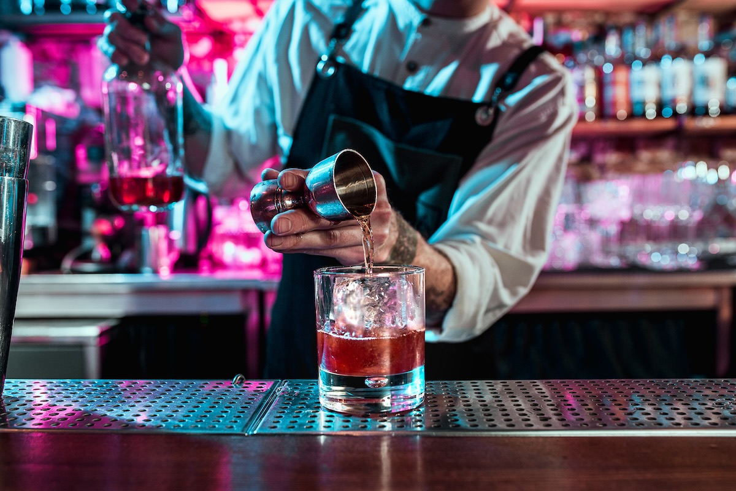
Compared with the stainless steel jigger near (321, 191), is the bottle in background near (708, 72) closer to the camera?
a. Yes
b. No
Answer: b
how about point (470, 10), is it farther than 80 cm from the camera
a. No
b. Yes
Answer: b
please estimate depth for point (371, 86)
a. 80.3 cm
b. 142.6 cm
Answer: b
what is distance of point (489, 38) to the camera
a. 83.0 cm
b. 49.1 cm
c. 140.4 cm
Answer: c
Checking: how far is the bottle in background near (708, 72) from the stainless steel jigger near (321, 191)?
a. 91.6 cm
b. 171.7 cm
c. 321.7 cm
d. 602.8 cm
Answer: b
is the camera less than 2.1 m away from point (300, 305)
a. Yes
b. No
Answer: a
